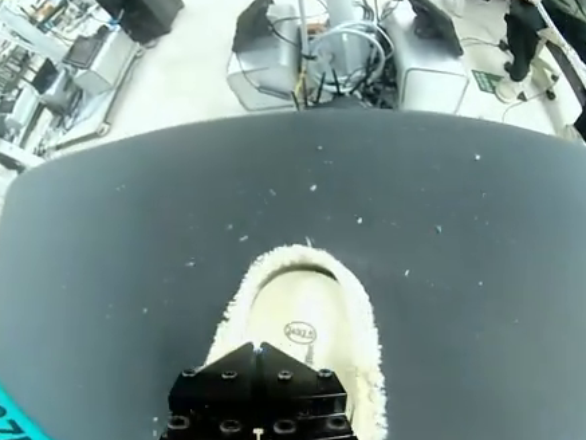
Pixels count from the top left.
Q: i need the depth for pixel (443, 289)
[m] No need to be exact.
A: Its depth is about 0.15 metres.
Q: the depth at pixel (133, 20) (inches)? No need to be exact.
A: Close to 52 inches.
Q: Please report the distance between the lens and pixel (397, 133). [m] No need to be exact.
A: It's 0.19 metres away.
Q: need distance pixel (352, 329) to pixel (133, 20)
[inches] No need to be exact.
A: The distance is about 84 inches.
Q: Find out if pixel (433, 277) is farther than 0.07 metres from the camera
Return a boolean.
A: True
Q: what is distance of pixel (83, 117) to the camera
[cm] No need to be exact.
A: I'd estimate 135 centimetres.
